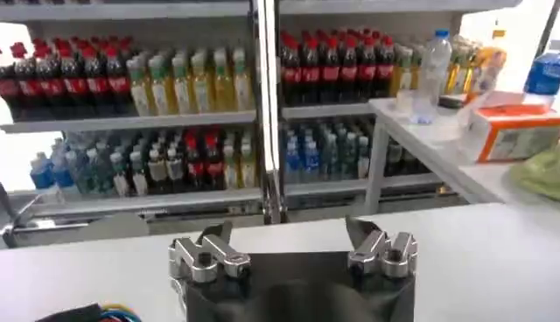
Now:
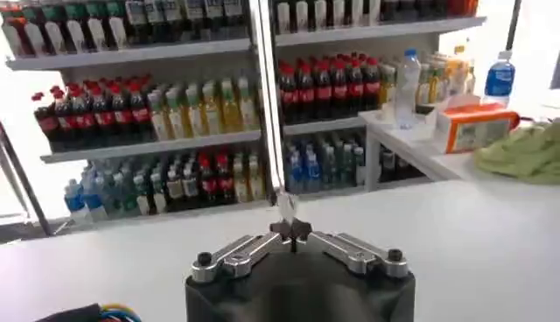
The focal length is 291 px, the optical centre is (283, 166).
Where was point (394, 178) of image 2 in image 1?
[399, 173]
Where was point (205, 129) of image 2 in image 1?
[193, 106]
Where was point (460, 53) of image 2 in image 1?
[498, 39]
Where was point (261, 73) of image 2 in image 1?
[260, 44]
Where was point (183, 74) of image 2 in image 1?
[170, 40]
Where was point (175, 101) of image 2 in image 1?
[159, 71]
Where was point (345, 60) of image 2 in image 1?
[356, 37]
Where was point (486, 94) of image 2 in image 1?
[526, 90]
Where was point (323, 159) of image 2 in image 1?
[323, 147]
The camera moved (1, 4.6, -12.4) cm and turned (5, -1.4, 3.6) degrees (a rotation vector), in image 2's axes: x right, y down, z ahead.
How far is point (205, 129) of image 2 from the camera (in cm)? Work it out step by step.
Same point in image 1: (193, 106)
Lens distortion: small
With the camera's turn undone = (193, 106) rotated by (-5, 1.4, -3.6) degrees = (199, 138)
Parallax in y = 138 − 129 = 9 px, too small to triangulate
Depth by eye ≈ 119.7 cm
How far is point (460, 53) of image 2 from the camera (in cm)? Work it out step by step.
Same point in image 1: (498, 39)
Lens distortion: small
With the camera's turn undone = (498, 39) rotated by (-5, 1.4, -3.6) degrees = (494, 53)
Parallax in x = 494 − 460 = 34 px
Pixels from centre = 494 − 283 = 211 px
Depth = (focal length × move right − pixels from centre × move ahead) / parallax = (291 × 1 − 211 × (-12.4)) / 34 = (291 − (-2616.4)) / 34 = 2907.4 / 34 = 85.5 cm
